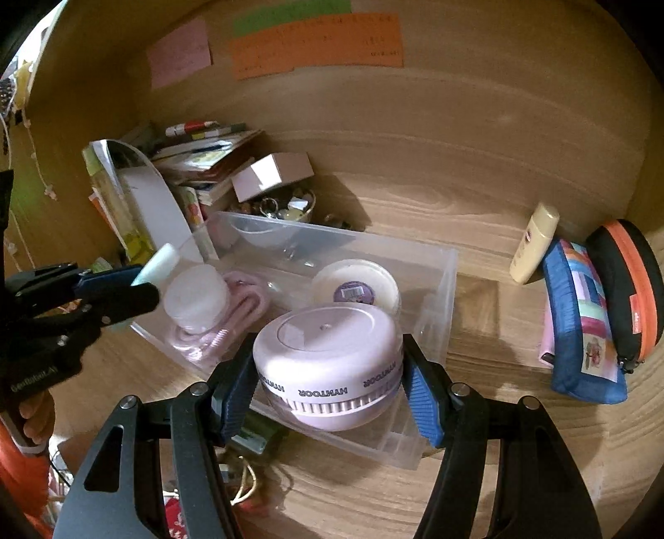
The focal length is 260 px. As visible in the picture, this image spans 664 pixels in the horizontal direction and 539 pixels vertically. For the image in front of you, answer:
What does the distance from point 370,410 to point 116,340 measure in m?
0.338

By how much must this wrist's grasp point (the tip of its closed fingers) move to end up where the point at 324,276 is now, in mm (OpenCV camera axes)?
(-4, -36, 66)

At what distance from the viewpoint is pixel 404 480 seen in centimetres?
13.8

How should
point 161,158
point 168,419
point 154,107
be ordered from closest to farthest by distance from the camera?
point 168,419 → point 161,158 → point 154,107

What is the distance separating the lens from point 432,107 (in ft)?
0.656

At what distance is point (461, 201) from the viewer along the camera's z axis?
0.261 metres

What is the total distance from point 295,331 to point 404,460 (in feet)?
0.276

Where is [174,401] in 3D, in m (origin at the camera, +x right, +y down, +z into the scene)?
(-0.049, 0.040, 0.064)

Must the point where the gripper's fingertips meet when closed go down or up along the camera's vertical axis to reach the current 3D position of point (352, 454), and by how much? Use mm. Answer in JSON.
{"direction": "down", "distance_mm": 100}

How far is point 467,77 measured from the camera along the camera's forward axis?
161 millimetres

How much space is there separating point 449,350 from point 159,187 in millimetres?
359

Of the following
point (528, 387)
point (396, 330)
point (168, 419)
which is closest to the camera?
point (168, 419)

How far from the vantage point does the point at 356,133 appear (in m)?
0.254

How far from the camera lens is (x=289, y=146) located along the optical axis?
0.963ft

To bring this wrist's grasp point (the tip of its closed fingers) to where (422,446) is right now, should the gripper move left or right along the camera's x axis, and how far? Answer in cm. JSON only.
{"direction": "right", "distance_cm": 4.6}

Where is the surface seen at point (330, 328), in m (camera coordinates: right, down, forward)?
(0.001, 0.021, 0.098)

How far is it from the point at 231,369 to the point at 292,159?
0.817ft

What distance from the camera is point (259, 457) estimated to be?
16.0 cm

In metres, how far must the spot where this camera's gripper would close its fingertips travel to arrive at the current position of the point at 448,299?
0.087

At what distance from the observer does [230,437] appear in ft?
0.213

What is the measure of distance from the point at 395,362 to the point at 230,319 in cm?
17.9

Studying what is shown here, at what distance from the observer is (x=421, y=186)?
271mm

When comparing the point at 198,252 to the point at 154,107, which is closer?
the point at 198,252

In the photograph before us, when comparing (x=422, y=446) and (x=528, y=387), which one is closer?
(x=422, y=446)

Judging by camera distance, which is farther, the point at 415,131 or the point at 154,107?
the point at 154,107

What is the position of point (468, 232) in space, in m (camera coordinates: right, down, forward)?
(0.177, -0.053, 0.284)

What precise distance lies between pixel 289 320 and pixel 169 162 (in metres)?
0.273
